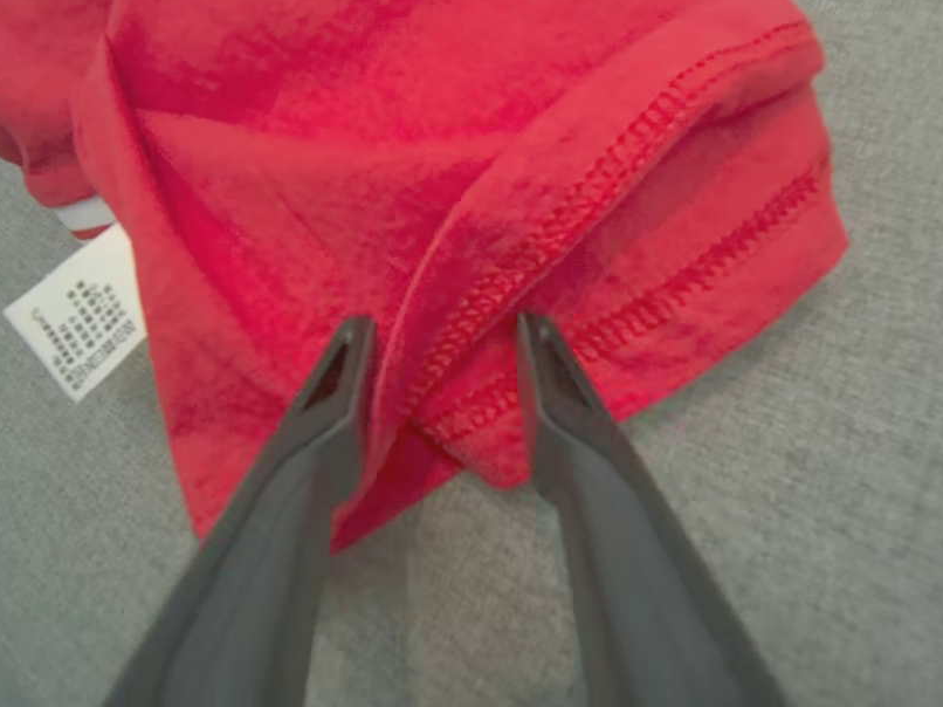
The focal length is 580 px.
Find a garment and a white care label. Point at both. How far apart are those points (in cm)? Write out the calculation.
Garment: pixel (415, 88), depth ≈ 12.2 cm
White care label: pixel (77, 316), depth ≈ 12.1 cm
Gap across the image ≈ 8.7 cm
Depth gap = 12.2 - 12.1 = 0.1 cm
Total distance = √(gap across the image² + depth gap²) = √(8.7² + 0.1²) = 8.7 cm
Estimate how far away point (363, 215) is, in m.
0.109
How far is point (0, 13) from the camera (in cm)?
15.6
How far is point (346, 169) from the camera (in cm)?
10.9
